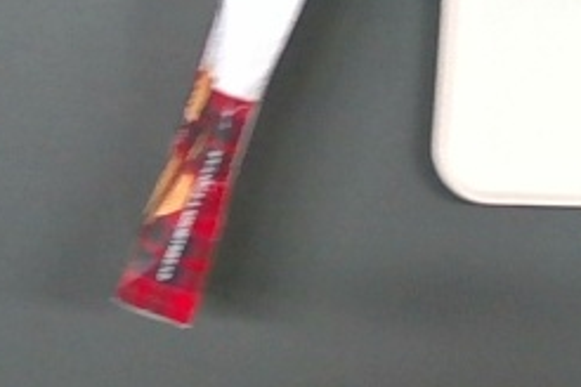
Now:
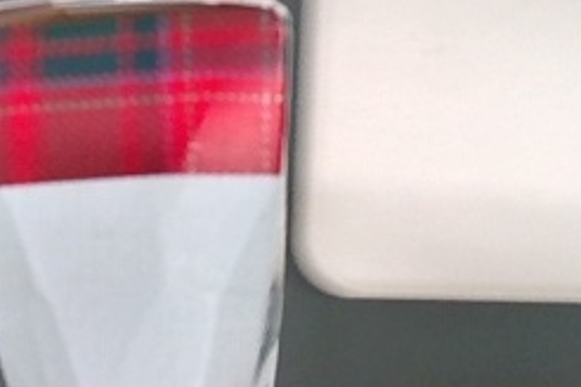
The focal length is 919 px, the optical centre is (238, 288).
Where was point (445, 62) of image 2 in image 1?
out of view
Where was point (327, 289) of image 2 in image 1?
[459, 195]
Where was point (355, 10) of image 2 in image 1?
out of view
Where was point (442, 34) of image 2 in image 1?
out of view
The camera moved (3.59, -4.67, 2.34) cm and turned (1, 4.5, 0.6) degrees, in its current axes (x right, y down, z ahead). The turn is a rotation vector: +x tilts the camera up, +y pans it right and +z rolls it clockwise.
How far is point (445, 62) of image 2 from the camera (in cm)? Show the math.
Match in image 1: out of view, so can't triangulate
Depth by eye ~ 49.6 cm
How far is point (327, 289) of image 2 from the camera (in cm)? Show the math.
Match in image 1: (459, 195)
Lens distortion: small
Without the rotation = (459, 195) rotated by (-1, -4.5, -0.6) degrees = (383, 211)
Shift in y = 211 - 289 = -78 px
Pixels from centre = 211 - 288 = -77 px
Depth = (focal length * move down - pixels from centre * move ahead) / shift = (919 * (-4.67) - (-77) * 2.34) / (-78) = (-4291.73 - (-180.18)) / (-78) = -4111.55 / (-78) = 52.7 cm
